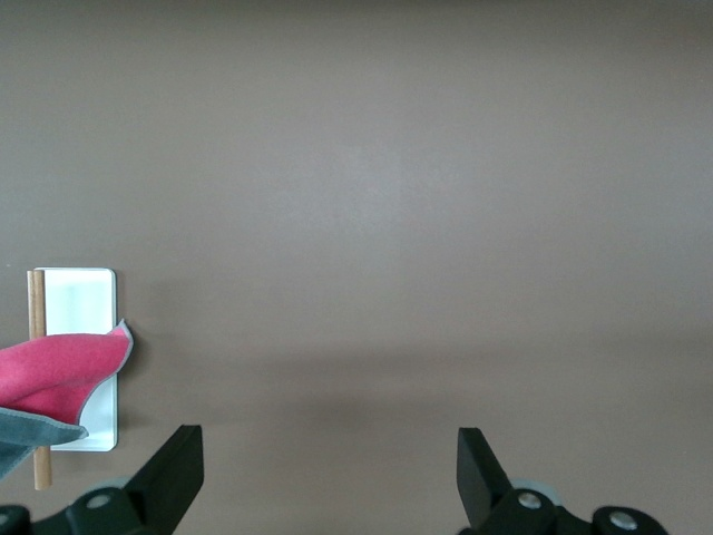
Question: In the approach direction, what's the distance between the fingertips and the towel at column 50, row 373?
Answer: 11.4 in or so.

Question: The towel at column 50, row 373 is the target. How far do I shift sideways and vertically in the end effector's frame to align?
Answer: It's 12.7 in to the left and 2.9 in down.

